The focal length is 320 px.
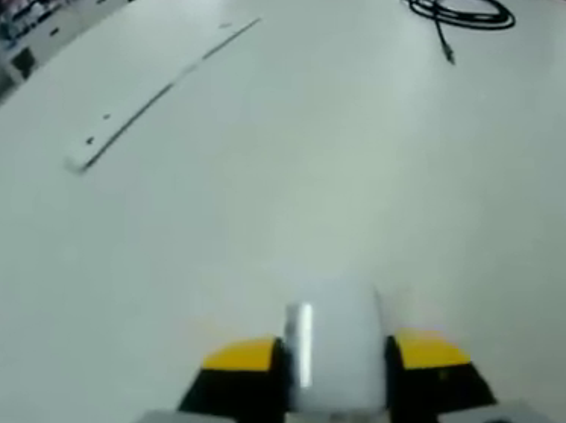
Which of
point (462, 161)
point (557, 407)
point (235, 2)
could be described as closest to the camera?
point (557, 407)

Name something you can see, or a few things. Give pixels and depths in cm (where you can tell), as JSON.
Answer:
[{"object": "white tabletop", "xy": [340, 146], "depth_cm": 20.1}, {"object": "long pale strip", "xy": [158, 90], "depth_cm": 29.9}, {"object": "cable", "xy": [455, 5]}, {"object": "white charger adapter", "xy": [334, 354], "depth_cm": 9.2}]

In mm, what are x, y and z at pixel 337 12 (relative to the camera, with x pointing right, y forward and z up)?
(62, 343, 250)

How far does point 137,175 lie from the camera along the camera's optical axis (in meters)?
0.226

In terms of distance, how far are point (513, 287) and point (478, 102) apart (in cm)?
15.2

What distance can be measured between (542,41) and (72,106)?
2.011ft

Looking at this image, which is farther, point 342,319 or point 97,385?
point 97,385

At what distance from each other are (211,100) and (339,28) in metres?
0.172

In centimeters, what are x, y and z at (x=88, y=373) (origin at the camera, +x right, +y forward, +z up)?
(-11.5, 14.2, -9.4)

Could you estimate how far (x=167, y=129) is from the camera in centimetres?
25.3

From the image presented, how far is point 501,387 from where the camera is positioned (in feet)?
0.327

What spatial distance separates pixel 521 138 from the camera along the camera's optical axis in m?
0.174

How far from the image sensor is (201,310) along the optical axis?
154 mm

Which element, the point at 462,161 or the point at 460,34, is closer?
the point at 462,161

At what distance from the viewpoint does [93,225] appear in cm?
20.6

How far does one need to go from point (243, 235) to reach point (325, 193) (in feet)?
0.171

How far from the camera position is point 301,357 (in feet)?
0.312

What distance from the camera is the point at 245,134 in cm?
22.7
